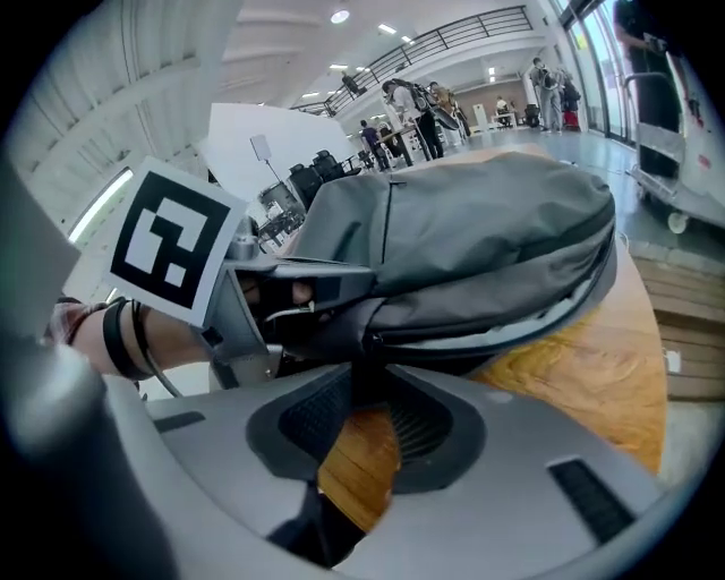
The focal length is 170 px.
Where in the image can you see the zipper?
(377, 339)

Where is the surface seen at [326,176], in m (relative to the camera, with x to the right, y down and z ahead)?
(-0.817, -2.253, 3.169)

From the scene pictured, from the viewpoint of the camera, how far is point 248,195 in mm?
2596

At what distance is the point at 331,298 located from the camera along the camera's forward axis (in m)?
0.14

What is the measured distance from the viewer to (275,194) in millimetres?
2765

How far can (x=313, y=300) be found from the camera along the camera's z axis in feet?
0.41

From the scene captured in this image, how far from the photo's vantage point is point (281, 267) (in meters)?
0.11

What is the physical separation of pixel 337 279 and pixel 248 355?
0.09m

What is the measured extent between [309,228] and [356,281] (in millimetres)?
146

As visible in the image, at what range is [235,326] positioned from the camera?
0.09m

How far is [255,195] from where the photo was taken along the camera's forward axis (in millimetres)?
2702

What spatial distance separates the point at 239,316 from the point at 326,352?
0.267ft

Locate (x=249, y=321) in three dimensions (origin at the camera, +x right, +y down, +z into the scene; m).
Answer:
(-0.074, 0.023, 0.095)

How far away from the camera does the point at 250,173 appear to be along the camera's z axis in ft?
8.43
